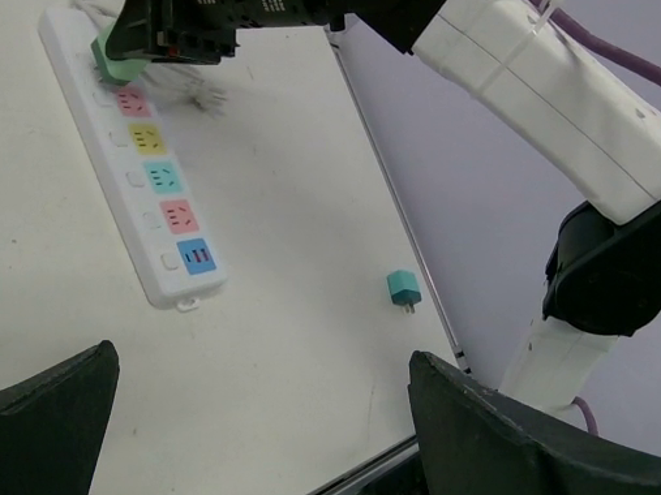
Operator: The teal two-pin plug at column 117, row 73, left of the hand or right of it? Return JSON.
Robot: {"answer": "left"}
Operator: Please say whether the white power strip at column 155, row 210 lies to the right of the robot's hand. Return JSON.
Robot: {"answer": false}
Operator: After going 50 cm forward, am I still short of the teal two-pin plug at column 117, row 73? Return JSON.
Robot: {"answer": false}
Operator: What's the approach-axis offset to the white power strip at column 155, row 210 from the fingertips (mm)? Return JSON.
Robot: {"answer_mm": 277}
